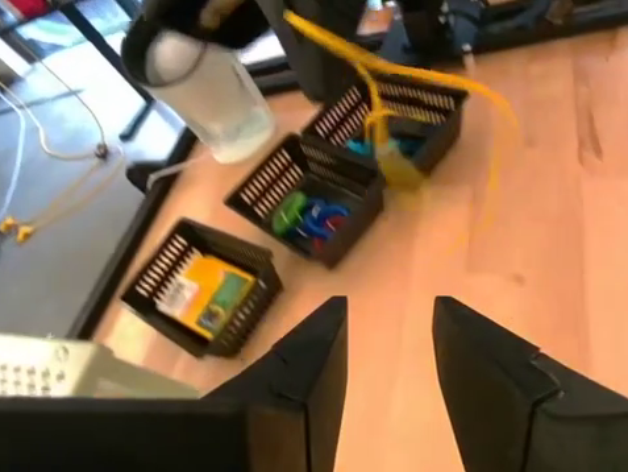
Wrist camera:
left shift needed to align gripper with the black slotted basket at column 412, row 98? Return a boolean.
False
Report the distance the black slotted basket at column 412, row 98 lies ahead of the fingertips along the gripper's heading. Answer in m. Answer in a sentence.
Along the tool axis, the black slotted basket at column 412, row 98 sits beyond the tool tip by 0.40 m.
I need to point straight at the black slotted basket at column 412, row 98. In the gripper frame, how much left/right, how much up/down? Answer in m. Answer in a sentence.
To center the black slotted basket at column 412, row 98 on the tool axis, the gripper moves 0.06 m right and 0.04 m up.
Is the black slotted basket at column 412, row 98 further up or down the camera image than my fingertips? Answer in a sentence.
In the camera image, the black slotted basket at column 412, row 98 appears further up.
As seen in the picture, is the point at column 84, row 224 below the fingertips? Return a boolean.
False.
